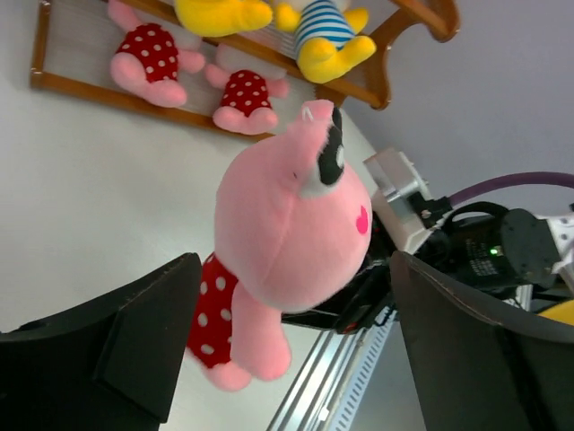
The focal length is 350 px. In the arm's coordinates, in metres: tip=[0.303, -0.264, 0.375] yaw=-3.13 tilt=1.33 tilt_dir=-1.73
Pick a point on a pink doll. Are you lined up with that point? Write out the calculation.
Pink doll: at (293, 206)
Where the gripper would land if lowered vertically: (209, 295)
Error right in the image ≈ 0.002 m
Error up in the image ≈ 0.028 m
Image right, in the arm's axes = (cos(yaw), sin(yaw)) = (cos(-3.13), sin(-3.13)) = (-1.000, -0.012)
Image up, in the arm's axes = (-sin(yaw), cos(yaw)) = (0.012, -1.000)
Move = error right · image right + error up · image up = 0.002 · (-1.000, -0.012) + 0.028 · (0.012, -1.000) = (-0.002, -0.028) m
Target = tip + move = (0.303, -0.264) + (-0.002, -0.028) = (0.301, -0.292) m
Distance to move = √((-0.002)² + (-0.028)²) = 0.028 m
Lined up (within 0.02 m)? 0.028 ≥ 0.02, so no
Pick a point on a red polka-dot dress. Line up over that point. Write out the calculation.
Red polka-dot dress: at (150, 44)
Where the gripper would land if lowered vertically: (209, 295)
Error right in the image ≈ -0.055 m
Error up in the image ≈ 0.338 m
Image right, in the arm's axes = (cos(yaw), sin(yaw)) = (cos(-3.13), sin(-3.13)) = (-1.000, -0.012)
Image up, in the arm's axes = (-sin(yaw), cos(yaw)) = (0.012, -1.000)
Move = error right · image right + error up · image up = -0.055 · (-1.000, -0.012) + 0.338 · (0.012, -1.000) = (0.059, -0.337) m
Target = tip + move = (0.303, -0.264) + (0.059, -0.337) = (0.362, -0.601) m
Distance to move = √(0.059² + (-0.337)²) = 0.342 m
Lined up already (within 0.02 m)? 0.342 ≥ 0.02, so no
